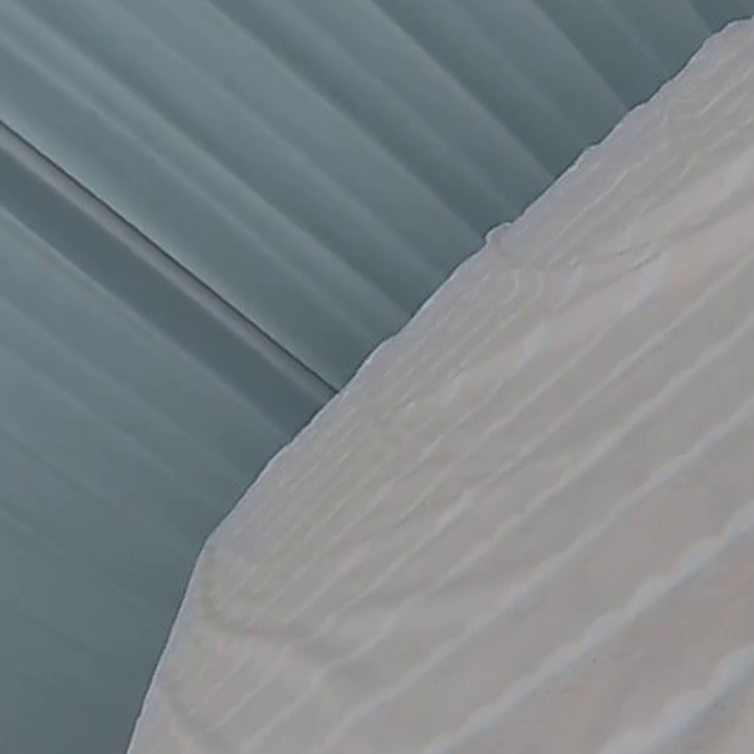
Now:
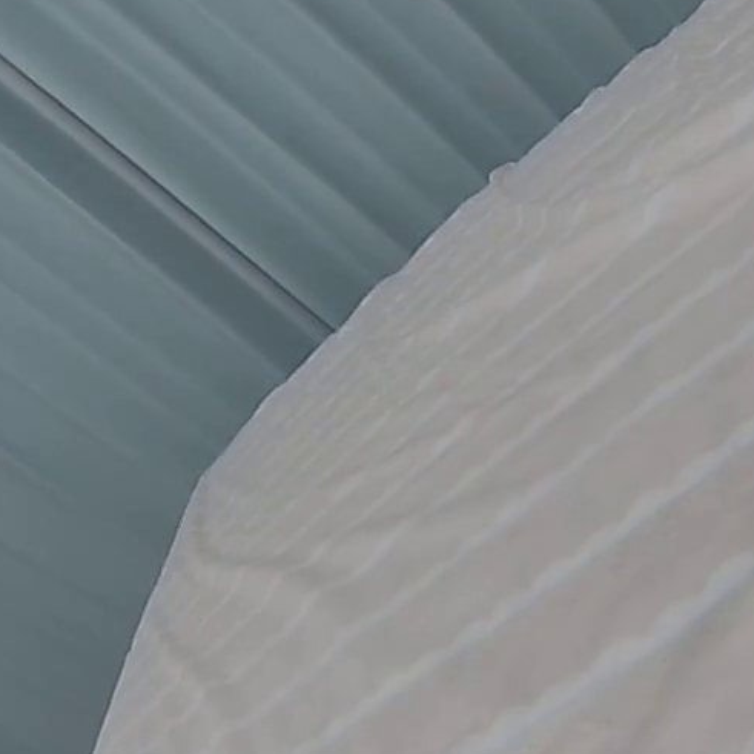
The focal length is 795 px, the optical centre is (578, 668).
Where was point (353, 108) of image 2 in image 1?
[349, 170]
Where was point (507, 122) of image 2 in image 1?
[501, 179]
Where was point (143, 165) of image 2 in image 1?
[143, 230]
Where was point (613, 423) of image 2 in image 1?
[613, 503]
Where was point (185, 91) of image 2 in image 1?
[182, 156]
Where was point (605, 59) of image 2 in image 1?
[597, 115]
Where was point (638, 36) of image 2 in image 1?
[628, 92]
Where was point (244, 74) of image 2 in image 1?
[241, 139]
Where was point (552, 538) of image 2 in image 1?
[555, 622]
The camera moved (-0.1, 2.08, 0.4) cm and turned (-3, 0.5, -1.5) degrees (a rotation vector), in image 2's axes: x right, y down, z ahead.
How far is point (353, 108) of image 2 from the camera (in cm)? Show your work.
Same point in image 1: (349, 170)
Lens distortion: too large to triangulate
Depth ≈ 118.0 cm
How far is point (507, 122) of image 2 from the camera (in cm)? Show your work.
Same point in image 1: (501, 179)
Lens distortion: too large to triangulate
Depth ≈ 124.1 cm
